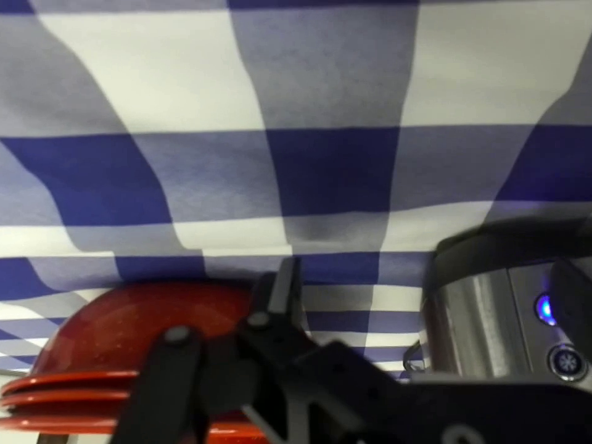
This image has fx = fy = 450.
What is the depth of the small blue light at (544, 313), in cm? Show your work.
Actual size ≈ 1.1 cm
Endpoints: (540, 295), (548, 325)
Size in pixels = √((548 − 540)² + (325 − 295)²) = 31 px
Distance = focal length × actual size ÷ size in pixels = 450 × 1.1 ÷ 31 = 16.0 cm
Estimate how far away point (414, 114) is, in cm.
13.7
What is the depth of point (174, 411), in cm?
8.5
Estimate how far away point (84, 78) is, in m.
0.120
